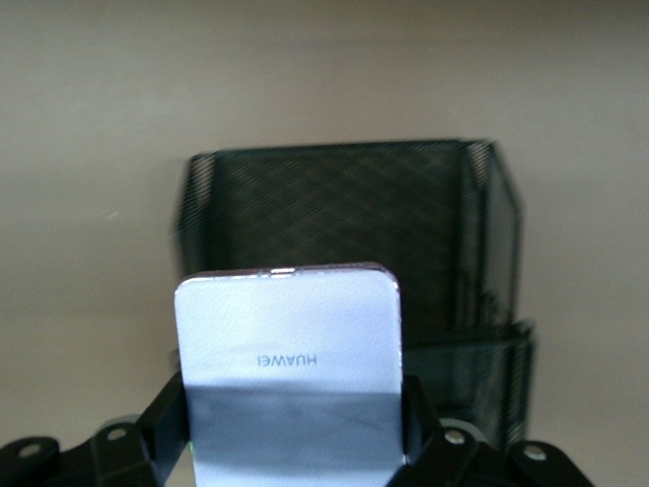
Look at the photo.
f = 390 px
[request] Could you estimate how far the point at (407,198) is from the camera?
Options: 396 mm | 815 mm
[reply] 396 mm
[request] What depth does the camera see the point at (559,366) at?
Options: 896 mm | 457 mm | 640 mm
[reply] 457 mm
[request] At what distance from the camera does the point at (406,311) appear?
Options: 429 mm | 207 mm
[reply] 429 mm
